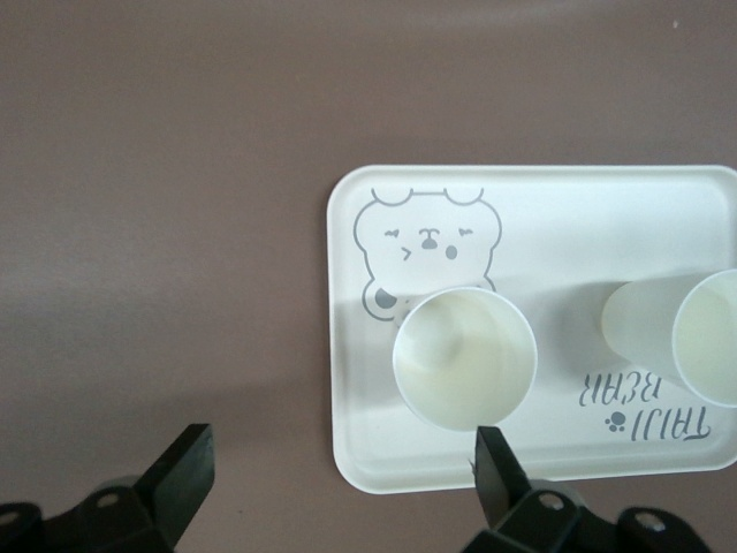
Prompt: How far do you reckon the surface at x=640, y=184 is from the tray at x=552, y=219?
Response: Around 7.2 cm, point to point.

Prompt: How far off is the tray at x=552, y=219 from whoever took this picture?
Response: About 31.6 cm from the camera.

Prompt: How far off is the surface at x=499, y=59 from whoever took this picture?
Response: It's roughly 31.1 cm from the lens.

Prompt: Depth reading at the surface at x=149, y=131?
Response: Maybe 29.3 cm.

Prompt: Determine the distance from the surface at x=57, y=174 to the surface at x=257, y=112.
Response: roughly 13.6 cm

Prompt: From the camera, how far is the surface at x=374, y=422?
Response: The camera is 30.9 cm from the surface at x=374, y=422.

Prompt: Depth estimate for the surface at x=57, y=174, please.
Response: Estimated at 28.9 cm.

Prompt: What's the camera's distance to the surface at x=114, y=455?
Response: Around 29.8 cm.

